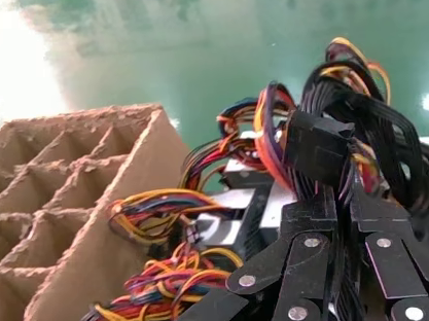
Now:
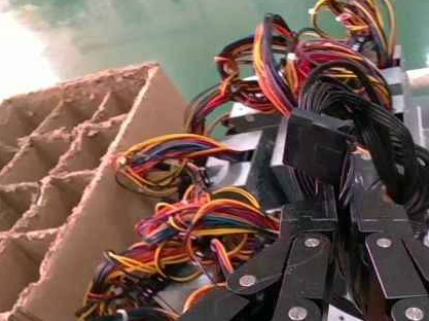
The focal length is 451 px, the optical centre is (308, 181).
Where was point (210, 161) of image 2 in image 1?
[202, 215]
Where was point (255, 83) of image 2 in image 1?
[253, 143]
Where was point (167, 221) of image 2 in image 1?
[155, 285]
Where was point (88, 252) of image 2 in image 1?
[75, 298]
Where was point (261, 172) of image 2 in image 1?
[250, 230]
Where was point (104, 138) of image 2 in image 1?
[100, 175]
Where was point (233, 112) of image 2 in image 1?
[228, 166]
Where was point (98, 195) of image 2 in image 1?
[89, 240]
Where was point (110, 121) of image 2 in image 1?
[109, 160]
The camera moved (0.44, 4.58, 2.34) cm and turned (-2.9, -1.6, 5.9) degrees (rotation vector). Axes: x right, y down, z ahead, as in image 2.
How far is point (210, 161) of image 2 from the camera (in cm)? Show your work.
Same point in image 1: (202, 215)
Lens distortion: small
Without the rotation = (202, 215) rotated by (2.9, 1.6, -5.9) degrees = (218, 202)
Parallax in y = 202 - 161 = 41 px
Pixels from centre = 202 - 181 = 21 px
Depth = (focal length * move down - pixels from centre * move ahead) / parallax = (451 * 4.58 - 21 * 2.34) / 41 = (2065.58 - 49.14) / 41 = 2016.44 / 41 = 49.2 cm
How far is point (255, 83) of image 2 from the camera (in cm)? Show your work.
Same point in image 1: (253, 143)
Lens distortion: small
Without the rotation = (253, 143) rotated by (2.9, 1.6, -5.9) degrees = (261, 125)
Parallax in y = 125 - 83 = 42 px
Pixels from centre = 125 - 181 = -56 px
Depth = (focal length * move down - pixels from centre * move ahead) / parallax = (451 * 4.58 - (-56) * 2.34) / 42 = (2065.58 - (-131.04)) / 42 = 2196.62 / 42 = 52.3 cm
